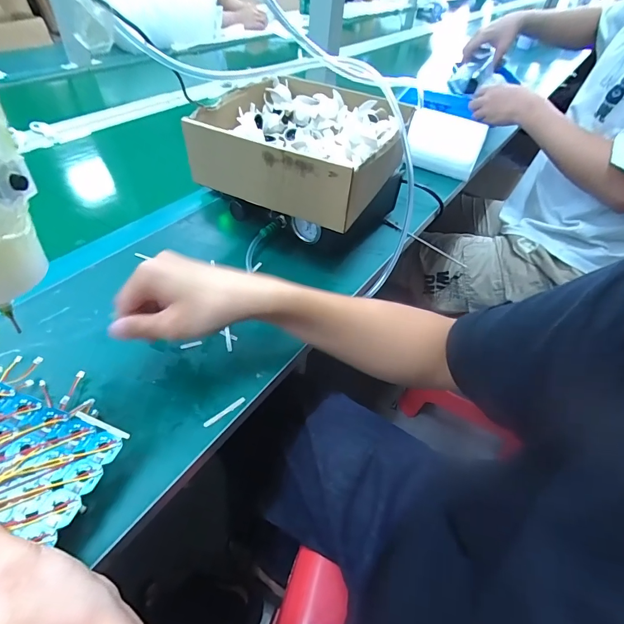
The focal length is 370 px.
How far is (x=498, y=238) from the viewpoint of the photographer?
30.42 inches

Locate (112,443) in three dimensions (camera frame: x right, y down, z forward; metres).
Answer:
(-0.132, 0.087, 0.243)

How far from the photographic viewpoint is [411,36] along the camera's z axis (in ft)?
4.561

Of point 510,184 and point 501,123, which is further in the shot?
point 510,184

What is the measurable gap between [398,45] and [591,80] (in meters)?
0.943

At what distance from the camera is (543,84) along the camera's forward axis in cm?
118.4

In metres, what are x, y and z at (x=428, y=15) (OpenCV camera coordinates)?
(0.537, -1.376, 1.755)

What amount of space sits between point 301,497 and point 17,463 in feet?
1.006

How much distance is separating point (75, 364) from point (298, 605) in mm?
395

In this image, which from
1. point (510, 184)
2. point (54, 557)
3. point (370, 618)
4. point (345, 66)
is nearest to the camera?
point (54, 557)

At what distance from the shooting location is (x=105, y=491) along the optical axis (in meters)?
0.257

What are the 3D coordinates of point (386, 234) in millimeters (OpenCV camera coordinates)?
(100, -105, 508)

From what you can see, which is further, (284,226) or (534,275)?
(534,275)

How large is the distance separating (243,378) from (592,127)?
2.281 feet

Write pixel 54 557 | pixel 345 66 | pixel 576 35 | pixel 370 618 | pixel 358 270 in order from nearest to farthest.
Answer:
pixel 54 557 → pixel 345 66 → pixel 370 618 → pixel 358 270 → pixel 576 35

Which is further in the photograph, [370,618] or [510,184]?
[510,184]

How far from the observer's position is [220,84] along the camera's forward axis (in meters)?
0.848

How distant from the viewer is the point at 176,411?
30.1 centimetres

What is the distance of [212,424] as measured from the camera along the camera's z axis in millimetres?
298

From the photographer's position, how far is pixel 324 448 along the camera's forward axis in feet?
1.456

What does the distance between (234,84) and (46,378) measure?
2.520ft

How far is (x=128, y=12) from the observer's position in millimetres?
1057

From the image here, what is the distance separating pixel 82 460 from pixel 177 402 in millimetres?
84
